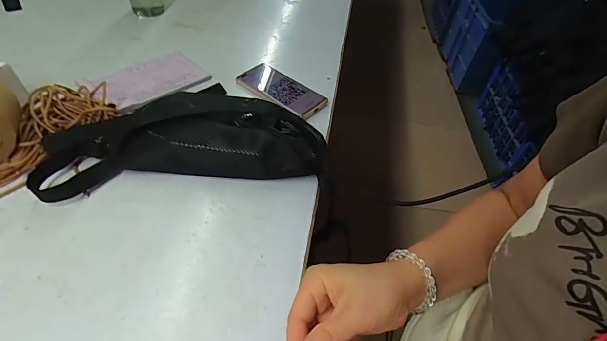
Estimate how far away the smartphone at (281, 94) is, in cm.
59.9
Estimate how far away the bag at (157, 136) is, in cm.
45.9
